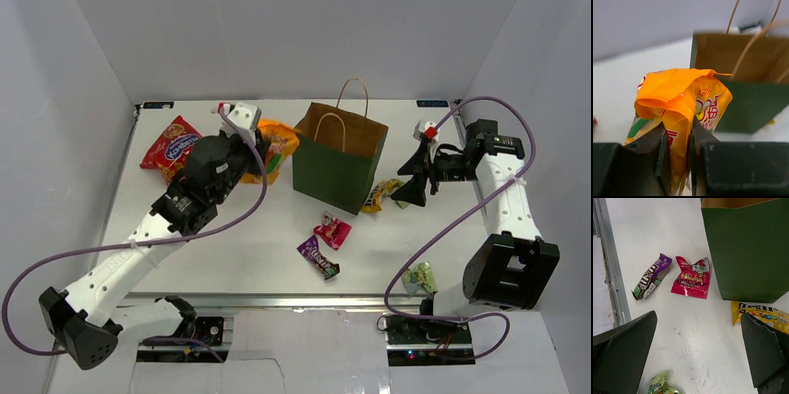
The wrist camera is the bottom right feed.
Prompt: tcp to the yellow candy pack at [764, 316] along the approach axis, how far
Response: 0.082 meters

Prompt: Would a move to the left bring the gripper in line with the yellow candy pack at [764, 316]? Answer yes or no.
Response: no

